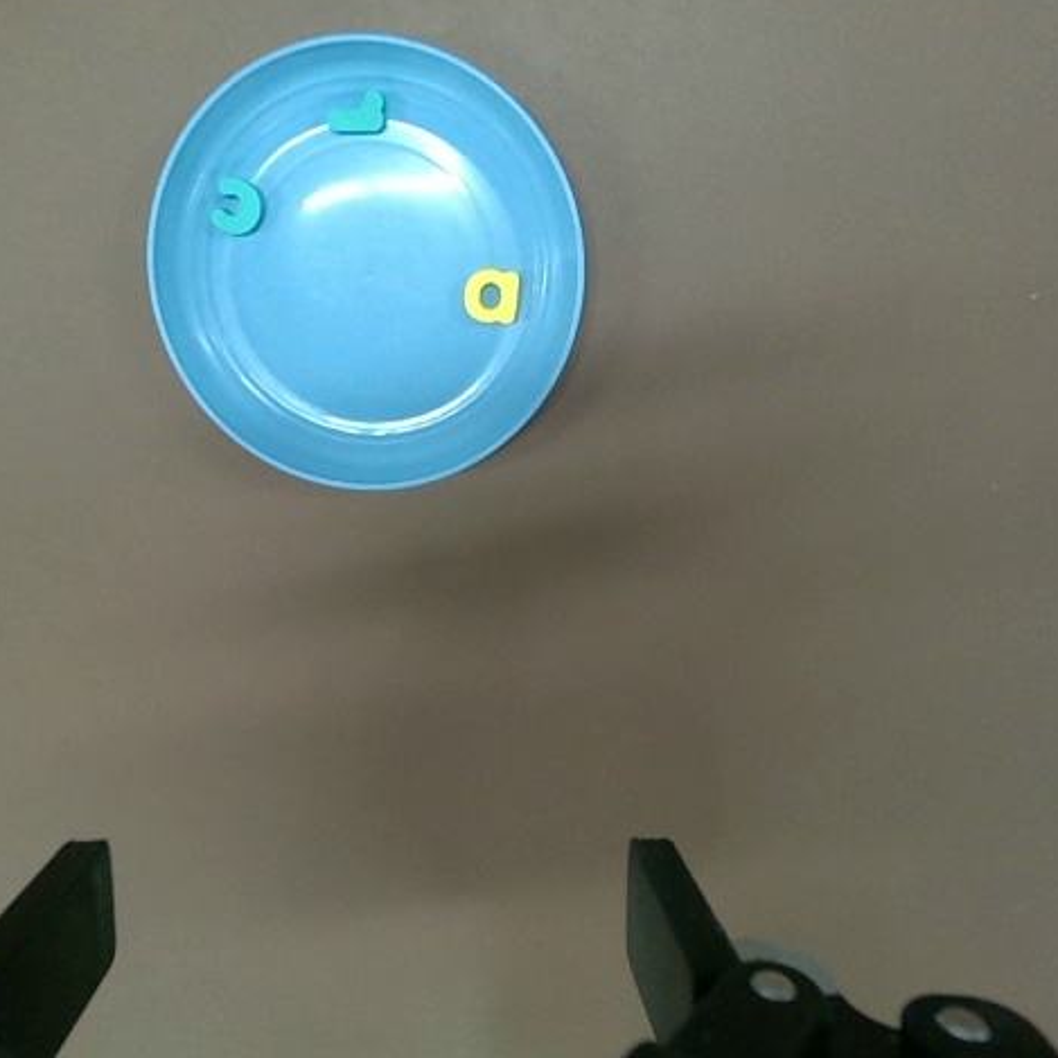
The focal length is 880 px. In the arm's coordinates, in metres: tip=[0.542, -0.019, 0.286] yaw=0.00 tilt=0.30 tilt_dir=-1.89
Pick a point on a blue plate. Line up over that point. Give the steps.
Blue plate: pixel (364, 251)
Where the gripper would land: (460, 449)
Gap right in the image: about -0.046 m
Gap up in the image: about 0.090 m
Image right, in the arm's axes = (cos(yaw), sin(yaw)) = (cos(0.00), sin(0.00)) = (1.000, 0.000)
Image up, in the arm's axes = (-sin(yaw), cos(yaw)) = (0.000, 1.000)
Move = gap right * image right + gap up * image up = -0.046 * (1.000, 0.000) + 0.090 * (0.000, 1.000) = (-0.046, 0.090) m
Target = tip + move = (0.542, -0.019) + (-0.046, 0.090) = (0.496, 0.071) m
Distance to move = sqrt((-0.046)^2 + 0.090^2) = 0.101 m
Lined up before the move (within 0.02 m)? 0.101 >= 0.02, so no
